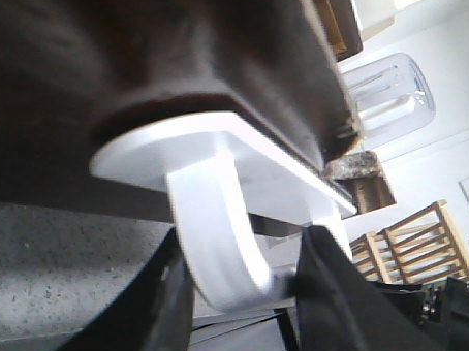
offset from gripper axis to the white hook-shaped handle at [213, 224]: 0.6 centimetres left and 2.3 centimetres up
